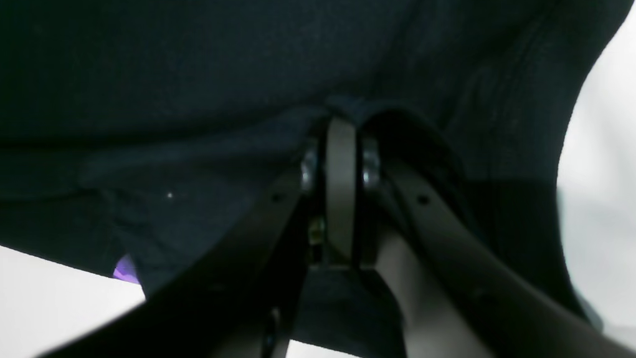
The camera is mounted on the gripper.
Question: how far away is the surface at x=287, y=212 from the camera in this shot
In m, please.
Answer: 0.082 m

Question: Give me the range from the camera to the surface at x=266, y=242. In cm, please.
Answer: 7.2 cm

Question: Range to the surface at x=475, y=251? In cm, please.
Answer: 6.6 cm

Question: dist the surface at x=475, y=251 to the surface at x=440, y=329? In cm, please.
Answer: 1.6 cm

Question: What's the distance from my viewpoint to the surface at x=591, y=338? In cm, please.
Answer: 4.8 cm

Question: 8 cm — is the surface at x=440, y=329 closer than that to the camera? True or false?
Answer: true

